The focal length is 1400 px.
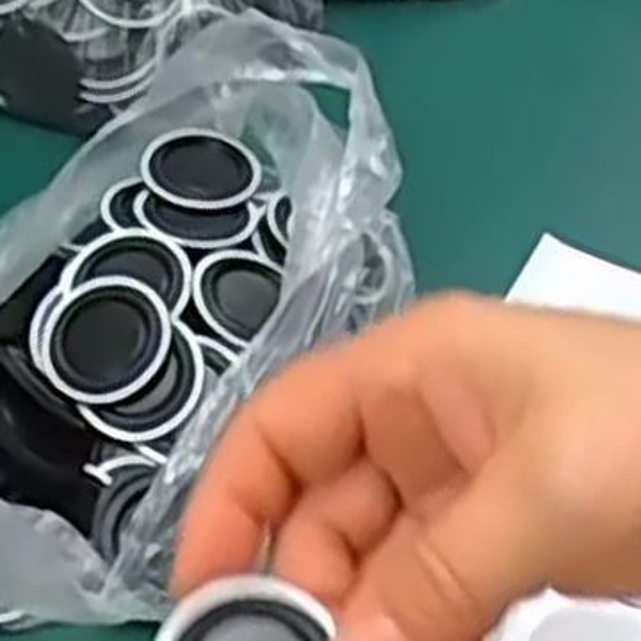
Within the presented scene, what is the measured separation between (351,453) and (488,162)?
32.9 cm

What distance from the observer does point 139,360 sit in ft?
1.33

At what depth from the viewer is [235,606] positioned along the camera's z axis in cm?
27.7

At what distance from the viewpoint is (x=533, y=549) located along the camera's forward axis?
258 millimetres

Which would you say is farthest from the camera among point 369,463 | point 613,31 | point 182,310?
point 613,31

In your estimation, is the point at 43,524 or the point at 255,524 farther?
the point at 43,524

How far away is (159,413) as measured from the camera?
40.2 centimetres

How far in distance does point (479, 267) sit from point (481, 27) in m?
0.10

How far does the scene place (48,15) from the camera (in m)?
0.49

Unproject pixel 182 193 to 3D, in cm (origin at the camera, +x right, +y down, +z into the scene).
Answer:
(-4.5, -4.2, 45.6)

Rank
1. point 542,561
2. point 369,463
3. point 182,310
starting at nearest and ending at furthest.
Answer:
point 542,561 → point 369,463 → point 182,310

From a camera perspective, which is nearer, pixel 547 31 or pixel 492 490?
pixel 492 490

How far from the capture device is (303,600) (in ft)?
0.92

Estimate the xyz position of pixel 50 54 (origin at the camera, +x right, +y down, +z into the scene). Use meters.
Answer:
(-0.098, -0.097, 0.498)

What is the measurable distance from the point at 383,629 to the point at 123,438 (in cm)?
15.0

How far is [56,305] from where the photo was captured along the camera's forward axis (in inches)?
16.62

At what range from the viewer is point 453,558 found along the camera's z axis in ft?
0.86

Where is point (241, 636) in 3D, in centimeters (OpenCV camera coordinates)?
(-1.6, 6.1, 27.4)

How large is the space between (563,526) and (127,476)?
0.17m

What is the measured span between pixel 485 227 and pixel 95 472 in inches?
10.41

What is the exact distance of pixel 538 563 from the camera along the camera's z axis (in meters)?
0.26

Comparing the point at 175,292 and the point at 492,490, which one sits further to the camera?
the point at 175,292

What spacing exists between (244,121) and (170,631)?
0.23 m
